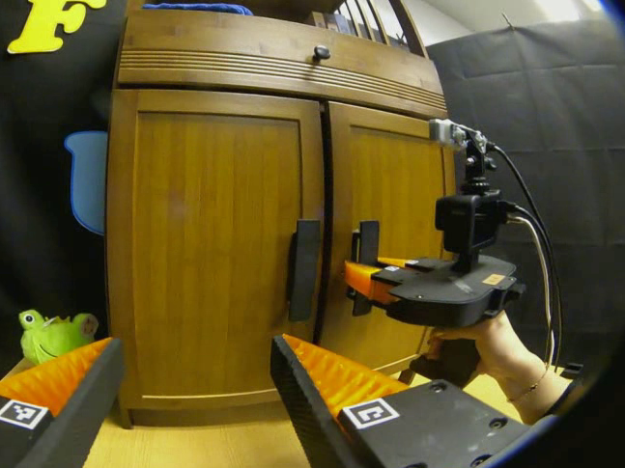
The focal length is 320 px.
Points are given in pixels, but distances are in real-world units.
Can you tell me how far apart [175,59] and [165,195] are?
8.21 inches

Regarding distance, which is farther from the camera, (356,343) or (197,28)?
(356,343)

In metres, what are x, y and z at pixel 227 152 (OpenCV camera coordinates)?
(-0.101, -0.113, 0.355)

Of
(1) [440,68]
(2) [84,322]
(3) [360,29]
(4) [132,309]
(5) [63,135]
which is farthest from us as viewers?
(1) [440,68]

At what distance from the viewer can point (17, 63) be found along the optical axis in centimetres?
41.6

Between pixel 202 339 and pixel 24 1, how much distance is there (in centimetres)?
120.7

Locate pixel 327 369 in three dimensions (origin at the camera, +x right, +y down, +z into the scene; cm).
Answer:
(1.2, 6.6, 12.5)

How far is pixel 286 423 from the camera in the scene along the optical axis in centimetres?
52.5

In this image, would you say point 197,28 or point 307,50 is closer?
point 197,28

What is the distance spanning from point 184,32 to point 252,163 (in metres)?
0.24

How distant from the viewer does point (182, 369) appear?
0.37 metres

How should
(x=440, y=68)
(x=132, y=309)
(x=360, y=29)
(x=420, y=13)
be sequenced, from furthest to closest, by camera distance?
(x=420, y=13) > (x=440, y=68) > (x=360, y=29) > (x=132, y=309)

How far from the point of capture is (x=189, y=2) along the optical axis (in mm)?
639

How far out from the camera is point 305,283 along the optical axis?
385mm

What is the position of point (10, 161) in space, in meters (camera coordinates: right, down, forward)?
(-0.728, -0.191, 0.466)

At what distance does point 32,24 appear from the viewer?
16.01 inches

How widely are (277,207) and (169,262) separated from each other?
15.7cm

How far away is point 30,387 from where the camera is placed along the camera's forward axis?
0.07m

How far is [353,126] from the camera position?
43.1 centimetres

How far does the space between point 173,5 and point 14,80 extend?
1.870 ft

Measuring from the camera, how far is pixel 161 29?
296 millimetres

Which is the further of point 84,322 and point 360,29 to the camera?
point 360,29

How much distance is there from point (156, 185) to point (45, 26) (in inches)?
32.62
